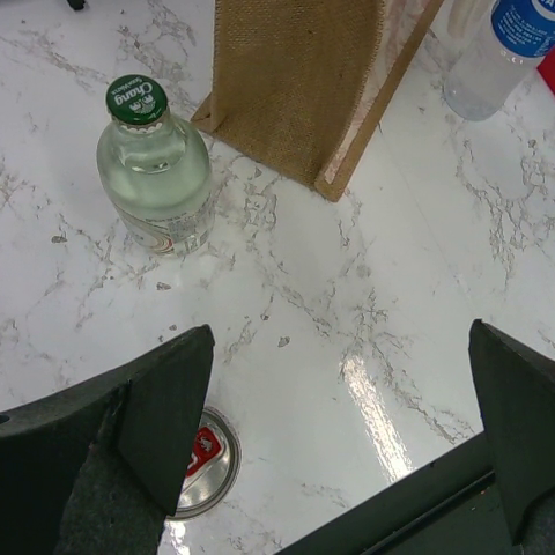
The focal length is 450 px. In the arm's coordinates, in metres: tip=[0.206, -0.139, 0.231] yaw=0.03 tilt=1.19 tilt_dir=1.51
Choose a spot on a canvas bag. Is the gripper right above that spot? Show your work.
Canvas bag: at (310, 69)
Going straight down, the gripper lands at: (277, 383)
Gap right in the picture ≈ 0.003 m
Gap up in the picture ≈ 0.198 m
Picture right, in the arm's axes = (cos(yaw), sin(yaw)) = (cos(0.03), sin(0.03)) = (1.000, 0.030)
Picture up, in the arm's axes = (-sin(yaw), cos(yaw)) = (-0.030, 1.000)
Move = gap right × picture right + gap up × picture up = 0.003 × (1.000, 0.030) + 0.198 × (-0.030, 1.000) = (-0.003, 0.198) m
Target = tip + move = (0.206, -0.139) + (-0.003, 0.198) = (0.203, 0.059) m
Distance to move = √((-0.003)² + 0.198²) = 0.198 m
Lined up (within 0.02 m)? 0.198 ≥ 0.02, so no
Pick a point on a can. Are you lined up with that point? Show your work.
Can: at (211, 450)
Going straight down, the gripper lands at: (277, 383)
Gap right in the picture ≈ -0.041 m
Gap up in the picture ≈ -0.041 m
Picture right, in the arm's axes = (cos(yaw), sin(yaw)) = (cos(0.03), sin(0.03)) = (1.000, 0.030)
Picture up, in the arm's axes = (-sin(yaw), cos(yaw)) = (-0.030, 1.000)
Move = gap right × picture right + gap up × picture up = -0.041 × (1.000, 0.030) + (-0.041) × (-0.030, 1.000) = (-0.040, -0.042) m
Target = tip + move = (0.206, -0.139) + (-0.040, -0.042) = (0.166, -0.181) m
Distance to move = √((-0.040)² + (-0.042)²) = 0.058 m
Lined up (within 0.02 m)? 0.058 ≥ 0.02, so no
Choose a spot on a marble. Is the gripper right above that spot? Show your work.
Marble: at (339, 306)
Going straight down, the gripper lands at: (277, 383)
Gap right in the picture ≈ 0.050 m
Gap up in the picture ≈ 0.066 m
Picture right, in the arm's axes = (cos(yaw), sin(yaw)) = (cos(0.03), sin(0.03)) = (1.000, 0.030)
Picture up, in the arm's axes = (-sin(yaw), cos(yaw)) = (-0.030, 1.000)
Move = gap right × picture right + gap up × picture up = 0.050 × (1.000, 0.030) + 0.066 × (-0.030, 1.000) = (0.048, 0.068) m
Target = tip + move = (0.206, -0.139) + (0.048, 0.068) = (0.254, -0.071) m
Distance to move = √(0.048² + 0.068²) = 0.083 m
Lined up (within 0.02 m)? 0.083 ≥ 0.02, so no
